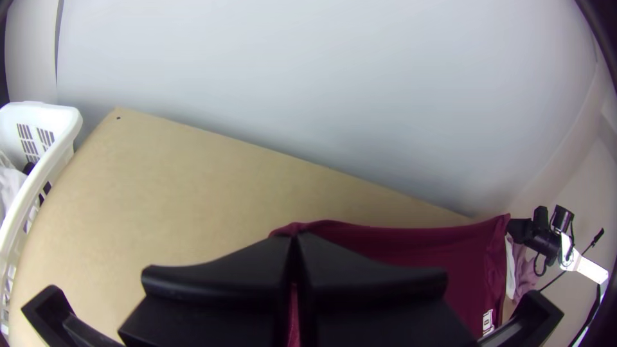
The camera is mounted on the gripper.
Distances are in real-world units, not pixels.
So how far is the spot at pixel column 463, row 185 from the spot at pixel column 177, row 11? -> About 35.2 inches
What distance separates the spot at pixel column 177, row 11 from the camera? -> About 10.5 inches
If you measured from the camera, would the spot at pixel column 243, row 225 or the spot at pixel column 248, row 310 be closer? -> The spot at pixel column 248, row 310
